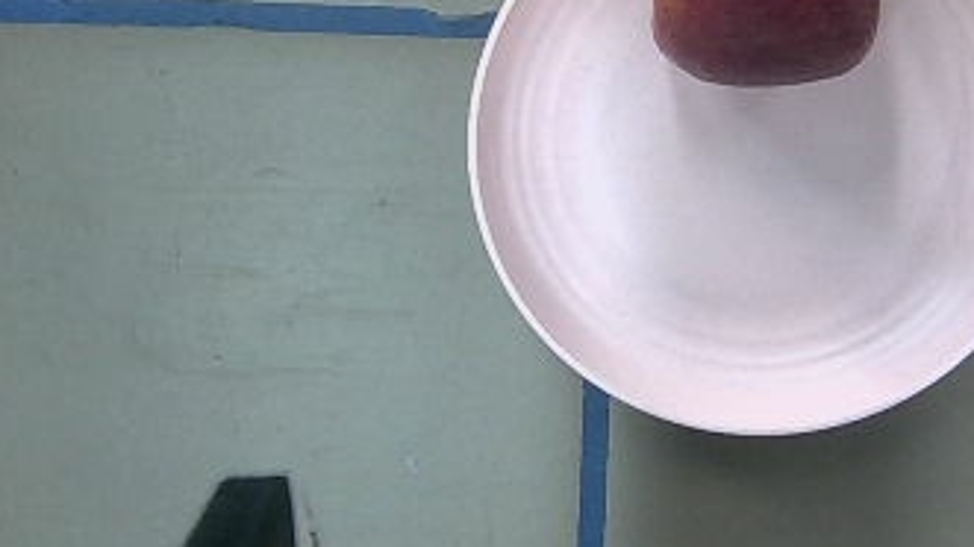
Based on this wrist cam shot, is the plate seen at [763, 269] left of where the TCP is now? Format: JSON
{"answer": false}
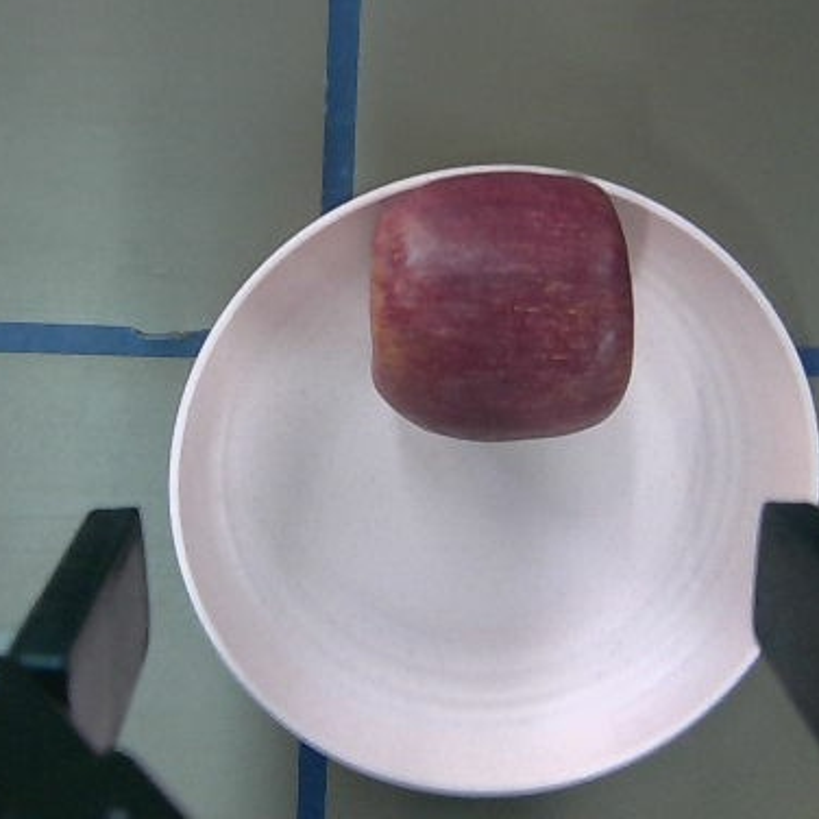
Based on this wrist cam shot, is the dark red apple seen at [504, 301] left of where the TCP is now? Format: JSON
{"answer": false}
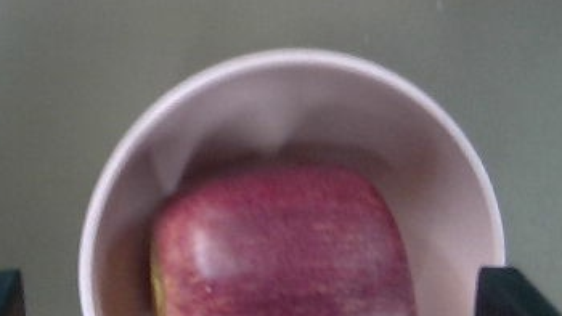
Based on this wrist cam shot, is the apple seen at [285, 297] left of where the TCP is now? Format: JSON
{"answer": false}
